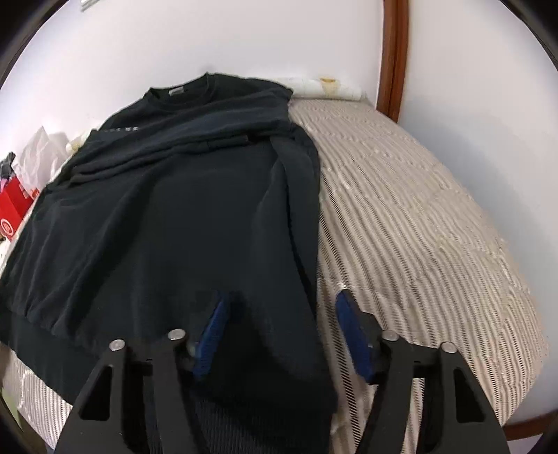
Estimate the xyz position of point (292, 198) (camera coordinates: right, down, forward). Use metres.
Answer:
(0.008, -0.031, 0.176)

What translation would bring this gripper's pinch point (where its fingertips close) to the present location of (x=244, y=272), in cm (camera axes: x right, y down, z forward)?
(-2.7, -1.2, 1.2)

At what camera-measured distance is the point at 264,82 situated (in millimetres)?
411

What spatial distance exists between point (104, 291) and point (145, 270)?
1.85 inches

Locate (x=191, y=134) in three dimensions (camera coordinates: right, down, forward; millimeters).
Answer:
(-127, -138, 254)

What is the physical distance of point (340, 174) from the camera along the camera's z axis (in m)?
0.23

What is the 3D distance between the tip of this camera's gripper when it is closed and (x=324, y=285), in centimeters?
2.9

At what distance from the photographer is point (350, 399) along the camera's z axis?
0.296 ft

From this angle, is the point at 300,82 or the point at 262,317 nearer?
the point at 262,317

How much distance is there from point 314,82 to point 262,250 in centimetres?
52.1

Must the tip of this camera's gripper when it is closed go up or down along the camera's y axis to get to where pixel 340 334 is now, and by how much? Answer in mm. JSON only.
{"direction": "down", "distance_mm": 24}

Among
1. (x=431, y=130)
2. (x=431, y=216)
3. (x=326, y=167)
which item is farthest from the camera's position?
(x=431, y=130)

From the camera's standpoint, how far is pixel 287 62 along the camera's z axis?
1.432 feet

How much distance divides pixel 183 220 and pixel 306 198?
108 millimetres

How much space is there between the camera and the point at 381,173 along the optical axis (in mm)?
240

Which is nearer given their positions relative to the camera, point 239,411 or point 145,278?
point 239,411

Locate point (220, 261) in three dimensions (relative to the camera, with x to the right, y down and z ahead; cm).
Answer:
(-4.5, 1.8, 14.7)

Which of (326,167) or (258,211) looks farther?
(326,167)

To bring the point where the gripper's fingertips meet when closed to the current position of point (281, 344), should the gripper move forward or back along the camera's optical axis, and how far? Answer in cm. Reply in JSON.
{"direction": "back", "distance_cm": 2.1}

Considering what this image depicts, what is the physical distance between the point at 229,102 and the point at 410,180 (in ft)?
1.12

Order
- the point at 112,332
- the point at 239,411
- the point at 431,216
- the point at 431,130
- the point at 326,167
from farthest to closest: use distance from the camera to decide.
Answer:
the point at 431,130 → the point at 326,167 → the point at 431,216 → the point at 112,332 → the point at 239,411

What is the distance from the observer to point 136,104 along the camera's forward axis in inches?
15.38

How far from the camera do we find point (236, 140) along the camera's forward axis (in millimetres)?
248

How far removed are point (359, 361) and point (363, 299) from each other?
67 mm

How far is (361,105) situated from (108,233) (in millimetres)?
588

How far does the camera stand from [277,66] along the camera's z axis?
44.4 centimetres

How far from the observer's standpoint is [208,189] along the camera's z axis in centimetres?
19.6
